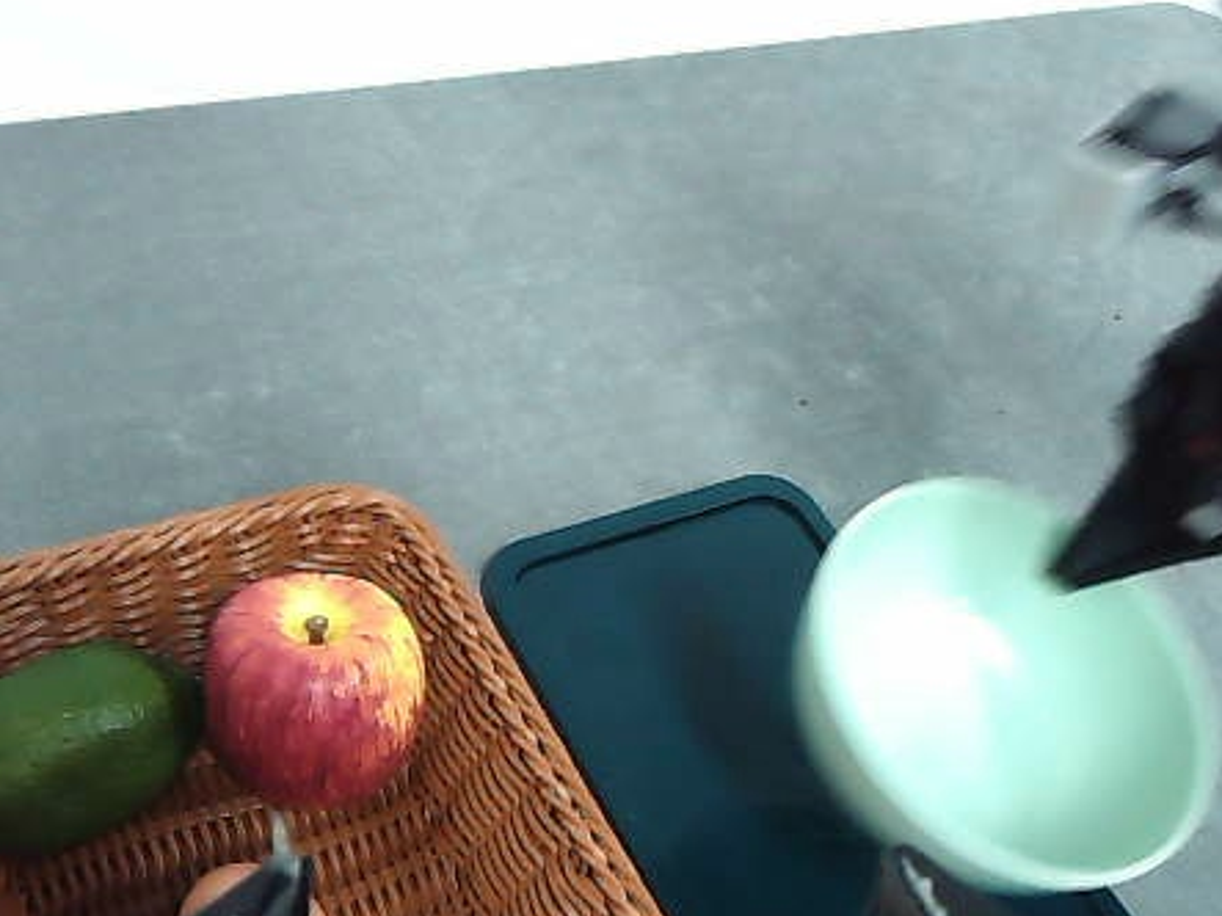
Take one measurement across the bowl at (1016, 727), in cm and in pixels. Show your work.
Physical size ≈ 14.3 cm
Edge pixels: (823, 562), (1182, 846)
Size in the image = sqrt((1182 - 823)^2 + (846 - 562)^2) = 458 px
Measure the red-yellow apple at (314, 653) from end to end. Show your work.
Physical size ≈ 7.5 cm
Edge pixels: (314, 572), (314, 804)
Size in the image = 804 - 572 = 232 px
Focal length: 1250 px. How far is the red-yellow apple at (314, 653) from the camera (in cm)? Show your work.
Distance from the camera = focal length * physical size / size in the image = 1250 * 7.5 / 232 = 40.4 cm
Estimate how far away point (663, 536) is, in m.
0.554
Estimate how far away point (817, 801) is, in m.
0.483
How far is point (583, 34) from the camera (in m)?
0.778
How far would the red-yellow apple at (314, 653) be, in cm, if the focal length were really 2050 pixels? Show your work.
Distance from the camera = focal length * physical size / size in the image = 2050 * 7.5 / 232 = 66.3 cm
